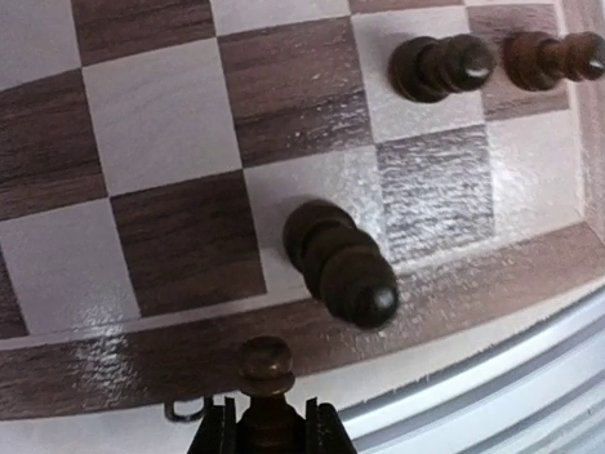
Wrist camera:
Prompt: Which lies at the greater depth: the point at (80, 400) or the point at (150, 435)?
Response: the point at (150, 435)

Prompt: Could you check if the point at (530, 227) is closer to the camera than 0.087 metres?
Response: no

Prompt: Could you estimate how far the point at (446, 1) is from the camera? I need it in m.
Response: 0.098 metres

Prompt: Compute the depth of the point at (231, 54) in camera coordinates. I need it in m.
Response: 0.092 metres

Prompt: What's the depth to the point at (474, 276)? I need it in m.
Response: 0.116 metres

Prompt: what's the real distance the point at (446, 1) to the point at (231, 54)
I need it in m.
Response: 0.054 metres

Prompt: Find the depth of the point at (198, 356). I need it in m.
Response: 0.107 metres

